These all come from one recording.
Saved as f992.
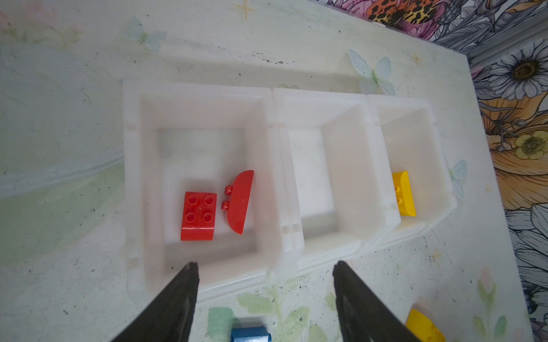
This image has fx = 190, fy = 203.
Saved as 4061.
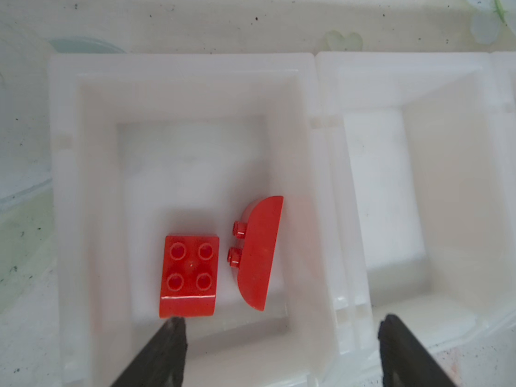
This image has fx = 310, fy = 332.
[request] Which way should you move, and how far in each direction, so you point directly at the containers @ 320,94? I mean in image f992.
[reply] right by 2.2 in and up by 2.3 in
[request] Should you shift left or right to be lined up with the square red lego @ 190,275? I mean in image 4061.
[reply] left
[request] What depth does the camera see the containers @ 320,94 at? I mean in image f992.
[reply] ~8.0 in
